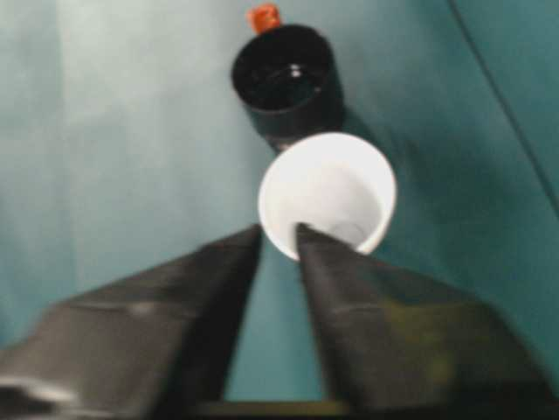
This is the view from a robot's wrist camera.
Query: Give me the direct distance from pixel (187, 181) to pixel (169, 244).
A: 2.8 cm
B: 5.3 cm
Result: B
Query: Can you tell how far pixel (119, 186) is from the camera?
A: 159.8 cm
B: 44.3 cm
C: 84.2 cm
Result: B
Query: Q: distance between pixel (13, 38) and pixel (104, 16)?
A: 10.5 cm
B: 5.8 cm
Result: A
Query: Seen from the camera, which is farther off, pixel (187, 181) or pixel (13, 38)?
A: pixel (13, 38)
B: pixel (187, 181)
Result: A
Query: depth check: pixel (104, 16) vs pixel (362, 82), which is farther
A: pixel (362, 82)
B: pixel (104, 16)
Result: B
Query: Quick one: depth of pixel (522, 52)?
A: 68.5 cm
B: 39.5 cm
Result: B
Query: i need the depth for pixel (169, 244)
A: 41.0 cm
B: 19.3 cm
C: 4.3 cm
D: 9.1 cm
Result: A
